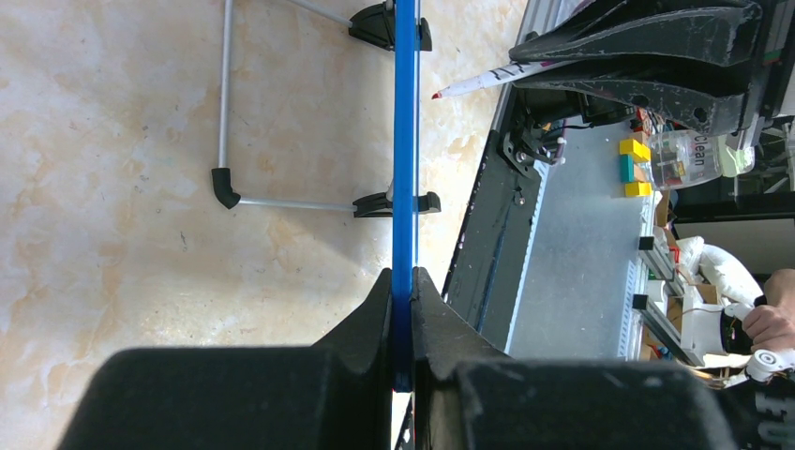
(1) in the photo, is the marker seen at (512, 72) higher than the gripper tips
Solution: yes
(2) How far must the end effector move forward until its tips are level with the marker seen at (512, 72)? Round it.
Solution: roughly 15cm
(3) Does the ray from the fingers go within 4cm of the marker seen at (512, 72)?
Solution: no
